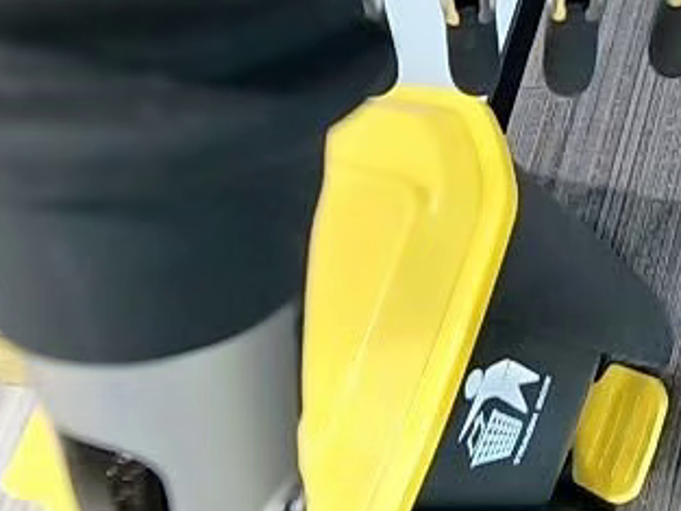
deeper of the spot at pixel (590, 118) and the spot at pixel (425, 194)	the spot at pixel (590, 118)
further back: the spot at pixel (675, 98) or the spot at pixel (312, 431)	the spot at pixel (675, 98)
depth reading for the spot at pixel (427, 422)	0.31 m
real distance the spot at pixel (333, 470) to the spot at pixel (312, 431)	0.02 m
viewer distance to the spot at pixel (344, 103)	0.07 m
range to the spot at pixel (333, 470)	0.33 m
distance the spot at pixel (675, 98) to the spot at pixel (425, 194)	0.49 m
